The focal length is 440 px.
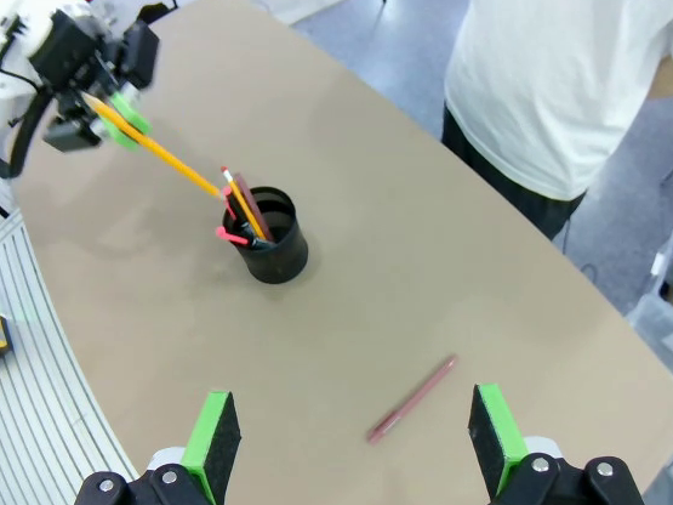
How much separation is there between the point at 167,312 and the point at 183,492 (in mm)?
494

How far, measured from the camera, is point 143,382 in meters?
0.509

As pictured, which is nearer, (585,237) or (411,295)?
(411,295)

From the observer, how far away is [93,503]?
78mm

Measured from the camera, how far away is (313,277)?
550mm

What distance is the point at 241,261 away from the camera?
56.7 cm

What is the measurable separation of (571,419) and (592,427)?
0.102 feet

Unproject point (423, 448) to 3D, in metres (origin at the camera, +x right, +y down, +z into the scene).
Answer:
(0.097, 0.218, 0.451)

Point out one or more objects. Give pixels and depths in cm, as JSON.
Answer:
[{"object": "reddish-brown pen", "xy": [414, 397], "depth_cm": 47.1}, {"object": "holder", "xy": [275, 251], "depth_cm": 47.9}]

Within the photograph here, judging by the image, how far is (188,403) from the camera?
1.620 ft

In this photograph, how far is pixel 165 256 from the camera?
1.905 feet

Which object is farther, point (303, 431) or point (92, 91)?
point (303, 431)

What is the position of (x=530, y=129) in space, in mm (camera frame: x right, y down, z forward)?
(296, -192, 615)

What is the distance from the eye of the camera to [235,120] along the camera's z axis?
0.674m

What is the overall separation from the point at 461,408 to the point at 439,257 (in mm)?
188

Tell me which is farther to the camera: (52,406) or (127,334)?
(52,406)

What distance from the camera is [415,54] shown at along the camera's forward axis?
2.012 m

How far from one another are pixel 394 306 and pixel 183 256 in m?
0.290
